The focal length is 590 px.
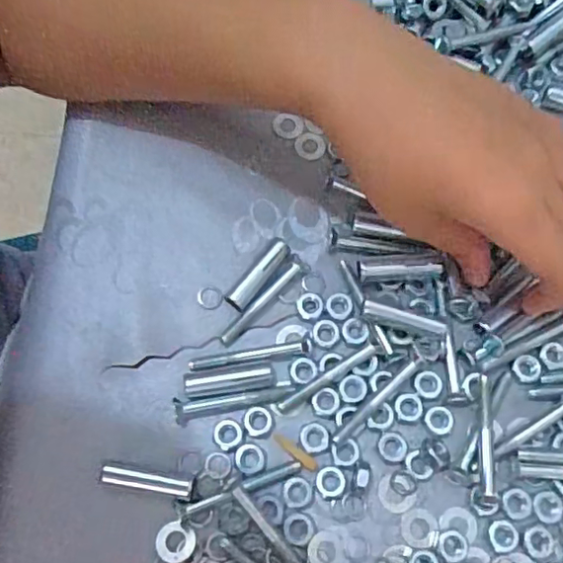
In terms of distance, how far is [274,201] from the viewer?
0.996 feet

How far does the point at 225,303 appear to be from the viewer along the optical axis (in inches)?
10.99

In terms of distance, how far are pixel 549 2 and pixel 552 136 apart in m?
0.13

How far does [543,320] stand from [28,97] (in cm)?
111.6

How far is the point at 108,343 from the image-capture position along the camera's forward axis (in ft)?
0.90

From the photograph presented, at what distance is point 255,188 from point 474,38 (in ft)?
0.48

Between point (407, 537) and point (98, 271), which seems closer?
point (407, 537)

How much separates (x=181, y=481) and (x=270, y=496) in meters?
0.04

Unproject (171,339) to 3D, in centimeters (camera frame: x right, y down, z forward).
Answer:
(-5.2, 2.7, 27.5)

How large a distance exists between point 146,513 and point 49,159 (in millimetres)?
1052

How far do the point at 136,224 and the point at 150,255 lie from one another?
0.02 m

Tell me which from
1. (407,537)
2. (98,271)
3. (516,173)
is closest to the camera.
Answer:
(516,173)

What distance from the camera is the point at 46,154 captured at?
3.796 ft

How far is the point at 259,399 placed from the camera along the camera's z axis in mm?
264

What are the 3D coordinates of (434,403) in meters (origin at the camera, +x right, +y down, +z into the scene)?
(0.070, 0.056, 0.267)

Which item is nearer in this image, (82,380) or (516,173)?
(516,173)

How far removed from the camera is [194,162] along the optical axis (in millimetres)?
311

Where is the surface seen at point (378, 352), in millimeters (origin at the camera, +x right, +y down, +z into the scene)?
(45, 32, 269)

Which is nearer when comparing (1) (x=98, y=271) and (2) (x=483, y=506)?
(2) (x=483, y=506)

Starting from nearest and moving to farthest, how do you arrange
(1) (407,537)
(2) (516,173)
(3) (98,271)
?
(2) (516,173) → (1) (407,537) → (3) (98,271)

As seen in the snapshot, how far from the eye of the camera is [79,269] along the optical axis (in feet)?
0.94

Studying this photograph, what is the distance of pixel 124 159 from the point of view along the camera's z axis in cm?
30.6

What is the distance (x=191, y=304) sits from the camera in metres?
0.28
